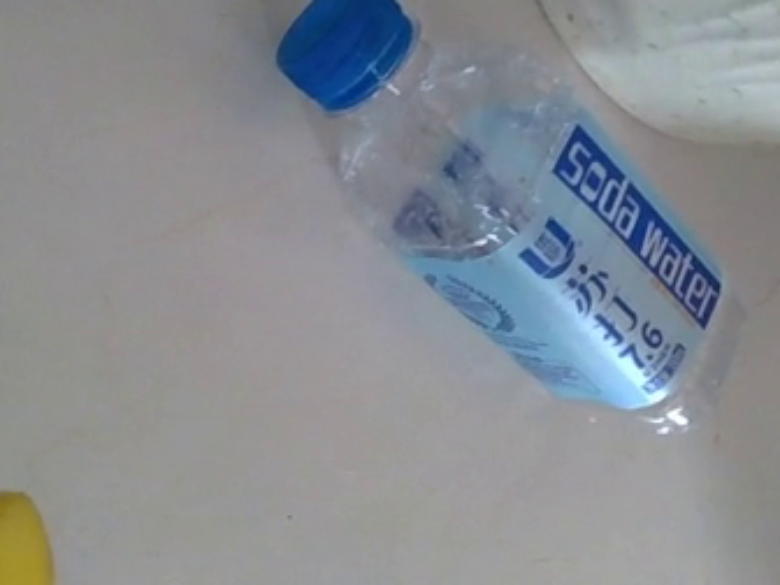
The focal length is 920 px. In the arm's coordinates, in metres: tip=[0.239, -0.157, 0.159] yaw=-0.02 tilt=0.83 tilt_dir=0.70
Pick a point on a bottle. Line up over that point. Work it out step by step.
Bottle: pixel (477, 165)
Going straight down, the gripper lands at: (32, 390)
Error right in the picture ≈ 0.094 m
Error up in the picture ≈ 0.051 m
Picture right, in the arm's axes = (cos(yaw), sin(yaw)) = (cos(-0.02), sin(-0.02)) = (1.000, -0.020)
Picture up, in the arm's axes = (-sin(yaw), cos(yaw)) = (0.020, 1.000)
Move = error right × picture right + error up × picture up = 0.094 × (1.000, -0.020) + 0.051 × (0.020, 1.000) = (0.095, 0.049) m
New position = tip + move = (0.239, -0.157) + (0.095, 0.049) = (0.334, -0.108) m
Length of the move = √(0.095² + 0.049²) = 0.107 m
Lined up before the move (within 0.02 m)? 0.107 ≥ 0.02, so no
